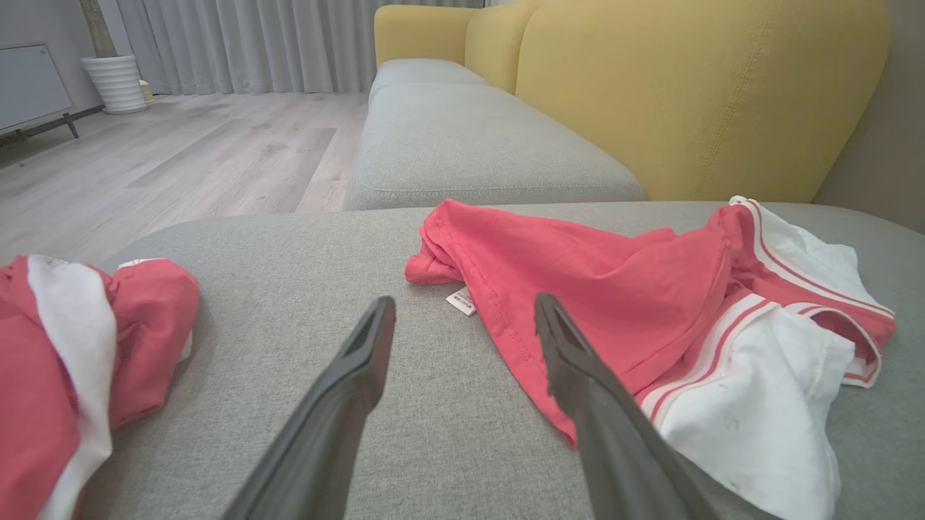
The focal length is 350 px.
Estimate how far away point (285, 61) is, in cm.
314.6
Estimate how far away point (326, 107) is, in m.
2.760
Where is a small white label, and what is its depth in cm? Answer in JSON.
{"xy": [460, 300], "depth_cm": 27.3}
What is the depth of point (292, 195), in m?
1.370
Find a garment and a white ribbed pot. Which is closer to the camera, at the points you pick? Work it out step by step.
Garment: at (727, 315), depth ≈ 22.2 cm
White ribbed pot: at (113, 71), depth ≈ 233.2 cm
Depths: 22.2 < 233.2
Closer to the camera: garment
